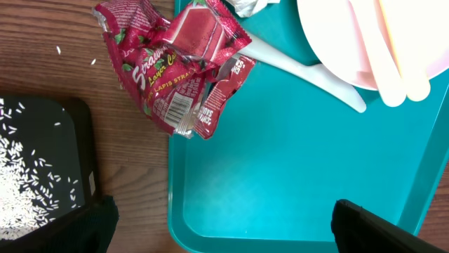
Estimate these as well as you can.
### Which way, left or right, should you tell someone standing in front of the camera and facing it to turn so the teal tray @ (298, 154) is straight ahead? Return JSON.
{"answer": "left"}

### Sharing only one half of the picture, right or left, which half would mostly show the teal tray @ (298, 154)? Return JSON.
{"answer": "right"}

